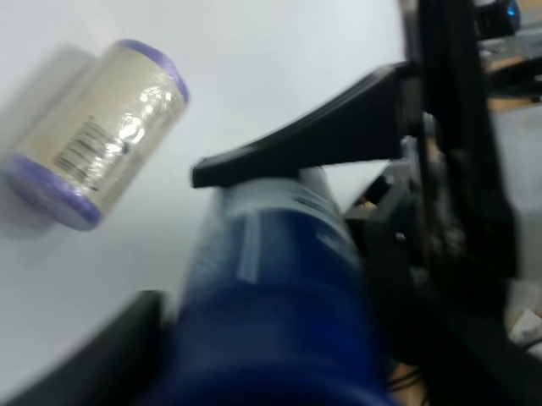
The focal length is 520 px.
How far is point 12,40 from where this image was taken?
0.33 metres

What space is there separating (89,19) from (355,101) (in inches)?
10.60

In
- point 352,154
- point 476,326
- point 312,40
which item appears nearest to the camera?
point 476,326

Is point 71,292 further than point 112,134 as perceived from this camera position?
Yes

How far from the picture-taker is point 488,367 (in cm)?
8.1

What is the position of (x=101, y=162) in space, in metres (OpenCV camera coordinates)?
(-0.101, -0.024, 0.305)

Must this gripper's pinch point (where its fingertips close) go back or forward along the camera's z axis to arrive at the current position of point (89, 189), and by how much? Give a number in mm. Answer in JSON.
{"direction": "forward", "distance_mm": 179}

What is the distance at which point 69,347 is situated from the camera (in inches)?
13.95

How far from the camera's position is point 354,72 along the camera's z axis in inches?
22.98

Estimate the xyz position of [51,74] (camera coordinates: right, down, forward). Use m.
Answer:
(-0.147, -0.085, 0.345)

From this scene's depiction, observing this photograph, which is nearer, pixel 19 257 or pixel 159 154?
pixel 19 257

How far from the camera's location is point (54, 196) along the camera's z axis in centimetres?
29.1

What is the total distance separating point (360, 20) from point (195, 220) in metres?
0.32

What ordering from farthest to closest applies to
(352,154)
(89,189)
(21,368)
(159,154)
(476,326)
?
(159,154), (21,368), (89,189), (352,154), (476,326)

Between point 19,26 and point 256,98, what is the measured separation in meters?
0.21

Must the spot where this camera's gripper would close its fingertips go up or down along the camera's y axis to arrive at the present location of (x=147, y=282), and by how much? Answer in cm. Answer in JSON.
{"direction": "down", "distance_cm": 3.3}

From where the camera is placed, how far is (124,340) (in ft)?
0.30

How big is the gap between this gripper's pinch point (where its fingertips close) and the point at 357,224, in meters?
0.43

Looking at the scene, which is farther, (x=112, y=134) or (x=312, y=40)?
(x=312, y=40)

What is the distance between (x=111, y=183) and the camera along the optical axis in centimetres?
31.1

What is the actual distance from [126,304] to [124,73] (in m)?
0.17

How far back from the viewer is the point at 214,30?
1.450ft

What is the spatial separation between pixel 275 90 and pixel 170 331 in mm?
408

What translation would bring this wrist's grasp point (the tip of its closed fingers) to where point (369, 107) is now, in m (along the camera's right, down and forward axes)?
(0.027, -0.058, 0.045)

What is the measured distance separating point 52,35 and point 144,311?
0.30 meters

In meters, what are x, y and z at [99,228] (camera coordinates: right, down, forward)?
(-0.124, 0.018, 0.369)

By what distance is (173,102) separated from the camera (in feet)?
1.12
